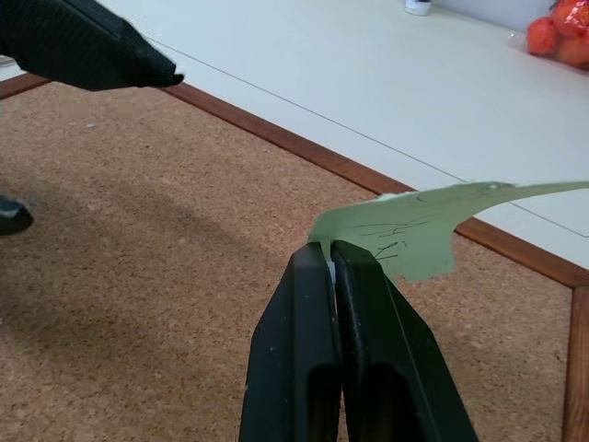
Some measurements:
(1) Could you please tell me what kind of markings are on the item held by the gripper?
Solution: Thin dark lines
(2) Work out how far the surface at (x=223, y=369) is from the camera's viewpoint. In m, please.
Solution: About 0.140 metres.
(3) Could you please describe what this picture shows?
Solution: A black gripper holds a curled, pale green piece of paper above a cork surface with a wooden border, beside a white surface with some orange-coloured round items in a bag.
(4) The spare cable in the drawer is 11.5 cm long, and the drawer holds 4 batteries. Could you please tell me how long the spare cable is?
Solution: 11.5 cm
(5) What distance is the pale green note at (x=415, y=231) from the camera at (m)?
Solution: About 0.105 metres.
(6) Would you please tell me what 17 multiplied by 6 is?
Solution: 102
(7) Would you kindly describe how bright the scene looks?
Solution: The scene is moderately lit, with soft shadows on the surface below.
